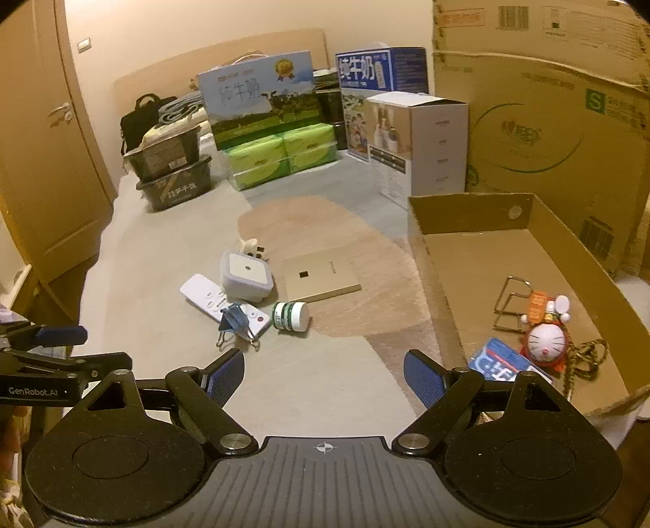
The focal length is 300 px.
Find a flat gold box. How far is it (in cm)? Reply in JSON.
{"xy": [321, 278], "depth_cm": 37.7}
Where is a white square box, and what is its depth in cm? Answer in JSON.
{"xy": [246, 275], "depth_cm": 35.1}
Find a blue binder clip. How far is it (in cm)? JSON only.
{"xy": [236, 323], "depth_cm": 30.5}
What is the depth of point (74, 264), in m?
1.521
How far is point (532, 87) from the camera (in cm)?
28.2
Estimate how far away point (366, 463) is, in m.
0.051
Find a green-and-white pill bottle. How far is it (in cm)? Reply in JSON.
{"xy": [289, 316], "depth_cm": 31.3}
